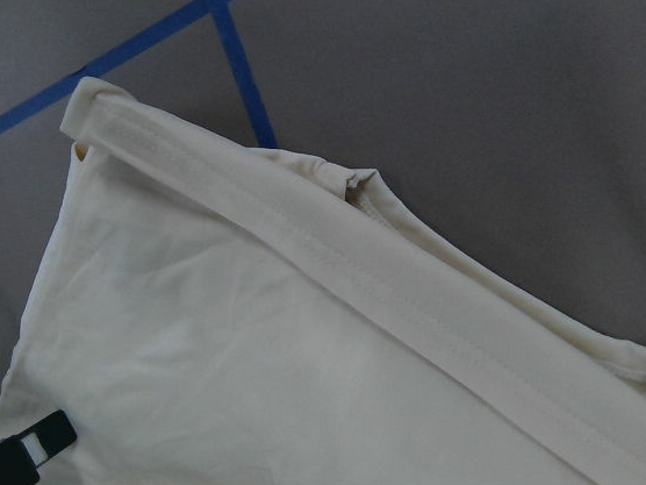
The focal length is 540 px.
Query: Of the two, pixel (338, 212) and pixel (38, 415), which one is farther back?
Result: pixel (38, 415)
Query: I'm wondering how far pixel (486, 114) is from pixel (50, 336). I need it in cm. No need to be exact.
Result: 26
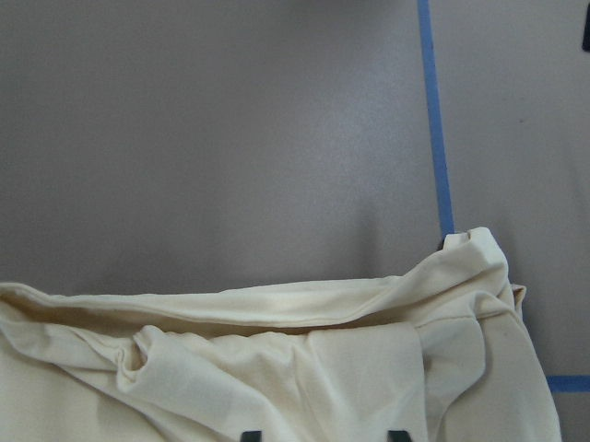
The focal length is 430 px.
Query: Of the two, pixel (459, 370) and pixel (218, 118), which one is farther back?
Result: pixel (218, 118)
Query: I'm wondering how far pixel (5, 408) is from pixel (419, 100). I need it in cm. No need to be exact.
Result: 30
